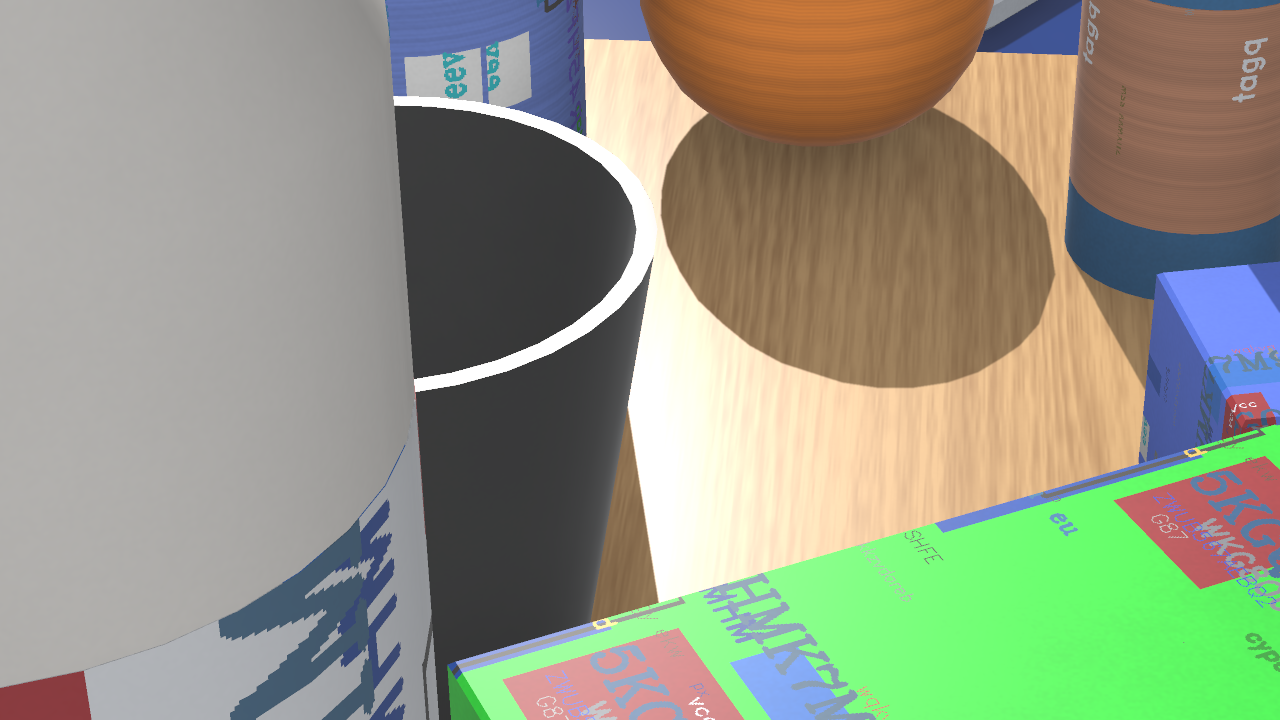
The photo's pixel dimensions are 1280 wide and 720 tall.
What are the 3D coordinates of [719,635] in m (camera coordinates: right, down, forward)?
(0.010, 0.034, 0.356)

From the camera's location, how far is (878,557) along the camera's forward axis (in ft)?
1.210

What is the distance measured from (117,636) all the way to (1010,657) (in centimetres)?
15.2

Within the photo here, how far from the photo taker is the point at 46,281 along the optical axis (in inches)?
8.19

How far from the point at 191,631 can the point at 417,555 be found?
3.3cm

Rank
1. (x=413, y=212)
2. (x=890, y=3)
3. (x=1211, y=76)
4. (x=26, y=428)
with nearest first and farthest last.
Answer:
(x=26, y=428)
(x=413, y=212)
(x=1211, y=76)
(x=890, y=3)

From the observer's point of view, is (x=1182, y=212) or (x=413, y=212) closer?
(x=413, y=212)

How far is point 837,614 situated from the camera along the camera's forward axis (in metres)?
0.359

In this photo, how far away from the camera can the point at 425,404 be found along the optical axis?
15.24 inches

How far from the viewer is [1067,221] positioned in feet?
1.823

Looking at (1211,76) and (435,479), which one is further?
(1211,76)

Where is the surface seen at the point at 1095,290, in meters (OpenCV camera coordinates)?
(0.085, -0.013, 0.545)

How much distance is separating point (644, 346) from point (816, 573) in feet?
0.557

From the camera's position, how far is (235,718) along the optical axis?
0.238 metres

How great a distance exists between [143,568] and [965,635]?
15.3 cm

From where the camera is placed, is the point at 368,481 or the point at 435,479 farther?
the point at 435,479

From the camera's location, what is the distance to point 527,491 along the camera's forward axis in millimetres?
407

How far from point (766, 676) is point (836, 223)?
0.227 meters

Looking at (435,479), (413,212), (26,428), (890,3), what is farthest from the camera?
(890,3)

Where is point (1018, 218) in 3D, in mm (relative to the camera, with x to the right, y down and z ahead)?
(73, -27, 567)

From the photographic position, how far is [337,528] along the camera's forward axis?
24.0 cm

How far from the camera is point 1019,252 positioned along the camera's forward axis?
0.557 meters

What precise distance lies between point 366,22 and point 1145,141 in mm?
314
